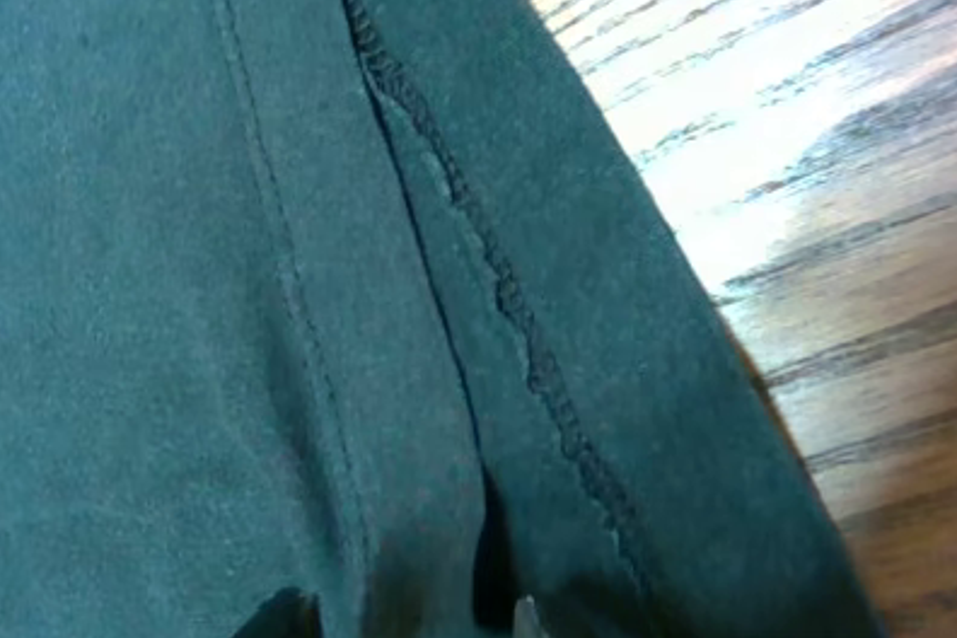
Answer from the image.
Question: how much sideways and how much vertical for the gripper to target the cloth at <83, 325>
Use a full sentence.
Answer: Aligning the claw with the cloth at <83, 325> in the end effector's frame takes 6.2 centimetres to the left and 1.4 centimetres up.

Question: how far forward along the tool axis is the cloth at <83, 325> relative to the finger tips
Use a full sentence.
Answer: The gripper's remaining advance to be level with the cloth at <83, 325> is 6.2 centimetres.

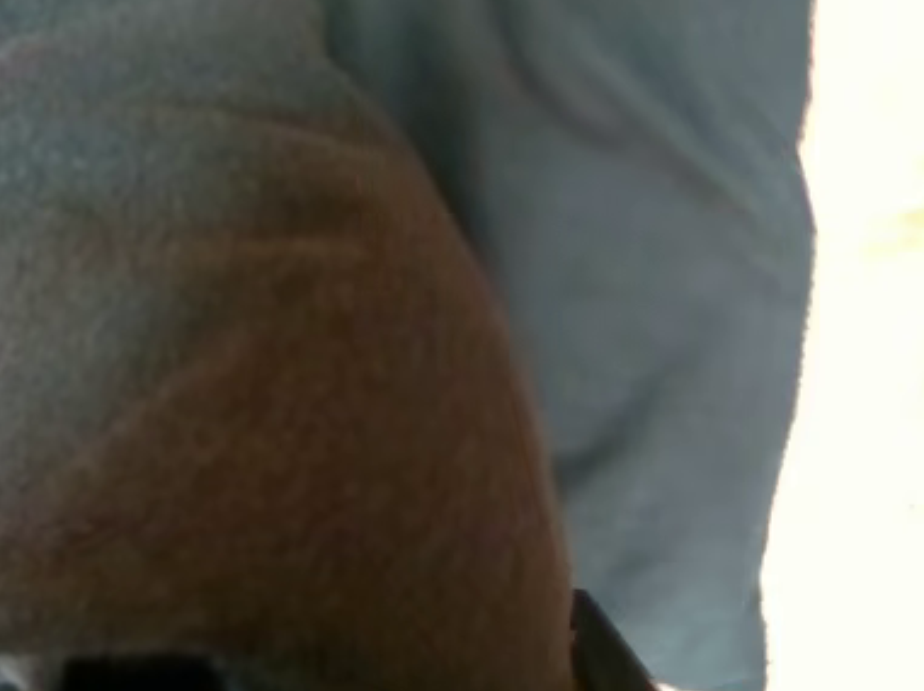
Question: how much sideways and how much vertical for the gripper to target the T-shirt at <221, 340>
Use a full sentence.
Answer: Aligning the claw with the T-shirt at <221, 340> in the end effector's frame takes 4.9 centimetres to the left and 1.2 centimetres up.

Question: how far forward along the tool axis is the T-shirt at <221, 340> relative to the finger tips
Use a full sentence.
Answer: The gripper's remaining advance to be level with the T-shirt at <221, 340> is 5.1 centimetres.

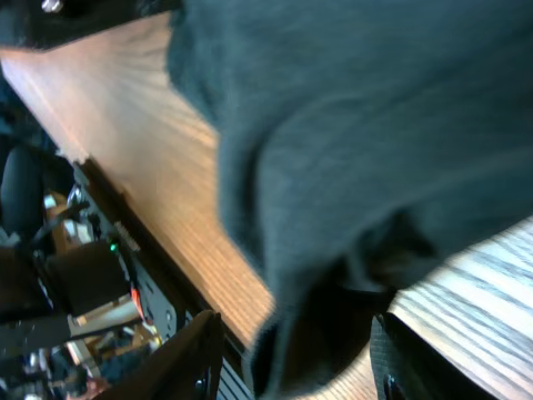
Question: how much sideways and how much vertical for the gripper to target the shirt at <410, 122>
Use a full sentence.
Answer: Aligning the claw with the shirt at <410, 122> in the end effector's frame takes 3.8 centimetres to the right and 4.4 centimetres up.

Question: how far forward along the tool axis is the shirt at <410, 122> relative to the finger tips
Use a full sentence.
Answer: The gripper's remaining advance to be level with the shirt at <410, 122> is 4.8 centimetres.

